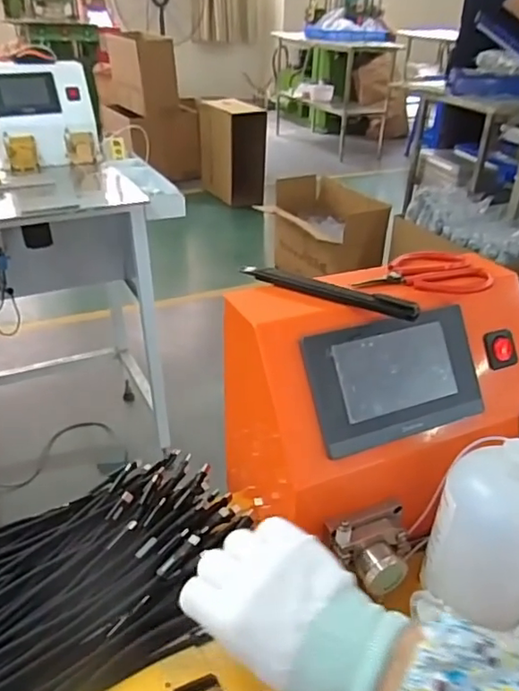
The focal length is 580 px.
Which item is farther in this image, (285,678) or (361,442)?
(361,442)

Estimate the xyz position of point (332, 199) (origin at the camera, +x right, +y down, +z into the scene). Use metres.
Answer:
(0.336, -0.655, 2.706)

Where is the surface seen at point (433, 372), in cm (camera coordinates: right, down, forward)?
(12.9, 2.0, 42.2)

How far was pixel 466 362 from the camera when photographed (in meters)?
0.435

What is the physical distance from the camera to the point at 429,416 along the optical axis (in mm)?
410

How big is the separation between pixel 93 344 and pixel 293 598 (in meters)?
2.144

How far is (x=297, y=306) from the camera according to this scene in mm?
405

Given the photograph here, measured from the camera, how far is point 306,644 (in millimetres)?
282

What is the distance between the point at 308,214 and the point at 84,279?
1411 mm

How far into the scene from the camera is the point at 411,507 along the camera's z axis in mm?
426

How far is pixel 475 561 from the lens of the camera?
37.5 cm

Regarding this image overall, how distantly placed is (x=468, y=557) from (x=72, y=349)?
212.4cm

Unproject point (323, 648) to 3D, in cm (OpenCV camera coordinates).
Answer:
(3.3, 15.6, 28.1)

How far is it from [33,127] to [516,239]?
143.7 cm

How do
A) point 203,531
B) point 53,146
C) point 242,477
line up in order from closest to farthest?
point 203,531 → point 242,477 → point 53,146

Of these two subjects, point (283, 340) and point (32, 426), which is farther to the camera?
point (32, 426)

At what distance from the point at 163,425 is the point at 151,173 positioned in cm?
62.5

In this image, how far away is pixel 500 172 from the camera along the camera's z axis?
2.567 meters

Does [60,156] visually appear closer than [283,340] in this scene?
No

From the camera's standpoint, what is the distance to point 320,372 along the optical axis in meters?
0.388

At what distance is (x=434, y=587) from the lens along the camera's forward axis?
399mm

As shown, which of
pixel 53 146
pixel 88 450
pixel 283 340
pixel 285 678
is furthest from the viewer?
pixel 88 450

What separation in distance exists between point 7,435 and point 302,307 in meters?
1.581
